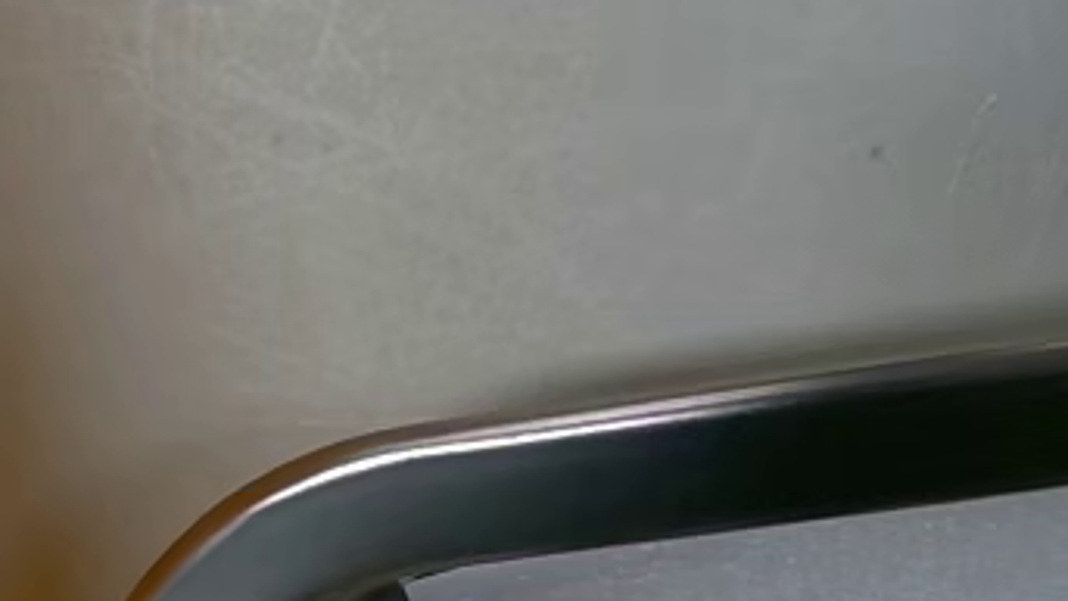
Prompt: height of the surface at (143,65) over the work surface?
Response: 0.0 cm

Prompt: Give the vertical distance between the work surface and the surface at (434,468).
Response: 3.1 cm

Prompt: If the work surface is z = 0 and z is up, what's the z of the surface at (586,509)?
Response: 3.0 cm

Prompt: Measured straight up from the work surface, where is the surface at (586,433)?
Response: 3.1 cm

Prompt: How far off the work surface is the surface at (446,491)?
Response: 3.1 cm

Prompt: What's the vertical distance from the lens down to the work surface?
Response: 12.1 cm

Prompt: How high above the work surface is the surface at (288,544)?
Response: 3.0 cm

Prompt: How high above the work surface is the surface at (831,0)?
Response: 0.0 cm

